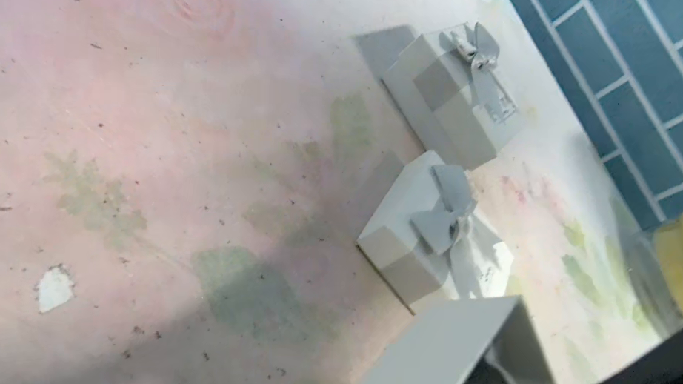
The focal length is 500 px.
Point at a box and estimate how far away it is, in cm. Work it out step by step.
Pixel: (451, 95)
Edge pixels: (423, 35), (496, 155)
Span in pixels = sqrt((496 - 423)^2 + (155 - 35)^2) = 140 px
True span: about 7.2 cm
Depth = focal length * true span / span in pixels = 500 * 7.2 / 140 = 25.7 cm
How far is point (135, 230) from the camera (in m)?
0.158
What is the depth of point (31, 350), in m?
0.127
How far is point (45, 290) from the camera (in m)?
0.135
